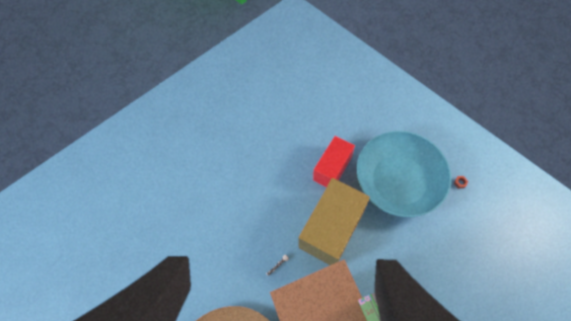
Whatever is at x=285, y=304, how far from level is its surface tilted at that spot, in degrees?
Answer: around 0°
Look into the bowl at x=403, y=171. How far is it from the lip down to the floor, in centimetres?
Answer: around 3.1 cm
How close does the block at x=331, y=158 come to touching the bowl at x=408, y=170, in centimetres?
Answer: around 1.3 cm
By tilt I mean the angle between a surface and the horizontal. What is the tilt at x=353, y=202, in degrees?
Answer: around 0°
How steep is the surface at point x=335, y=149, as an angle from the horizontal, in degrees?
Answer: around 0°
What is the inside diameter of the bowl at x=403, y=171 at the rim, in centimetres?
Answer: around 14.7 cm
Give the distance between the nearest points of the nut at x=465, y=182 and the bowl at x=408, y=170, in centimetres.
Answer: around 2.7 cm
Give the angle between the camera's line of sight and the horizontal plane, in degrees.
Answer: around 63°
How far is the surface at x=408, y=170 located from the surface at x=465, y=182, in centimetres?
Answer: around 9.6 cm
